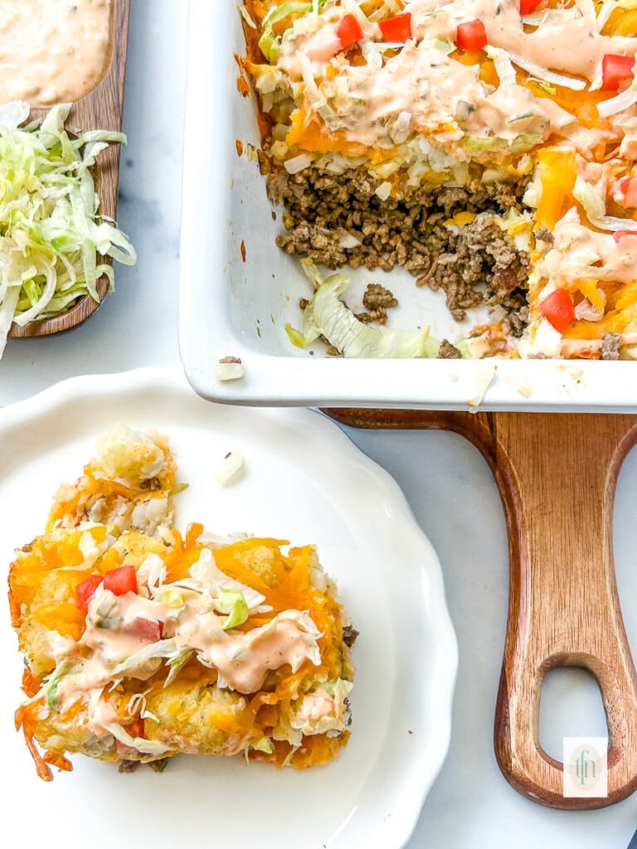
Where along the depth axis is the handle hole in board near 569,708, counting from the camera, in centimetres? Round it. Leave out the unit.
50
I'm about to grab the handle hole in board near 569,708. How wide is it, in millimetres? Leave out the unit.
25
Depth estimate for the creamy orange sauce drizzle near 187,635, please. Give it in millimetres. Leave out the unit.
429
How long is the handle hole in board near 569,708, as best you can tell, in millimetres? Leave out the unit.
37
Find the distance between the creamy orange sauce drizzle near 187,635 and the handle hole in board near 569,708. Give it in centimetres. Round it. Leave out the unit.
16
